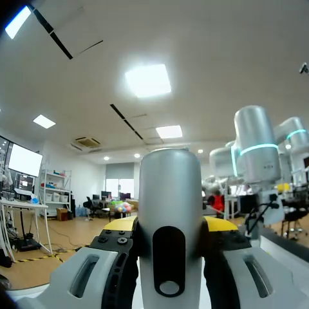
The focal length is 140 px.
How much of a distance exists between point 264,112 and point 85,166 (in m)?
5.95

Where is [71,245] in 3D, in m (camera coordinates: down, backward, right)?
(1.569, -1.692, -1.556)

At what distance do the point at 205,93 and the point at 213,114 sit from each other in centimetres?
75.7

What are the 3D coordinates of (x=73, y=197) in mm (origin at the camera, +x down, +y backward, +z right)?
(1561, -4351, -3157)

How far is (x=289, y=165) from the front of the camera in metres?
2.93

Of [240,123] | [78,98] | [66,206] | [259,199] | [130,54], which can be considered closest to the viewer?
[259,199]

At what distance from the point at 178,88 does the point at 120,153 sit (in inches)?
136.05

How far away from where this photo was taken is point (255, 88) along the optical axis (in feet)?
5.63

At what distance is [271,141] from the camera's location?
8.62 inches

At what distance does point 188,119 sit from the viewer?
117.66 inches

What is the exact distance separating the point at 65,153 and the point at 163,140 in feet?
12.20

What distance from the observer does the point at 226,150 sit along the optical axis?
1.268ft

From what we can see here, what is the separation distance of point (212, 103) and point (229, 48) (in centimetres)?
126.9

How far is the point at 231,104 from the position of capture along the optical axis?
229.6cm

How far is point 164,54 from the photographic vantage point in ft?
4.80

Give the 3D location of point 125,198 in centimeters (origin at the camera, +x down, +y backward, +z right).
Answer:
(180.6, -538.4, -122.3)

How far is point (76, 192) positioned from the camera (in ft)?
15.12

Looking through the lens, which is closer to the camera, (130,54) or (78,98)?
(130,54)

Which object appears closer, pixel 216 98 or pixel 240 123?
pixel 240 123

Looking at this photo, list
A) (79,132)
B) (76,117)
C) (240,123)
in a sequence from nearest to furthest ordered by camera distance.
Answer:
(240,123) < (76,117) < (79,132)

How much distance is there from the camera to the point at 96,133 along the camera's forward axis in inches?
140.99

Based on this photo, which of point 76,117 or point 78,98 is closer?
point 78,98

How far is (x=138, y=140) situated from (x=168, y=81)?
249.4 cm
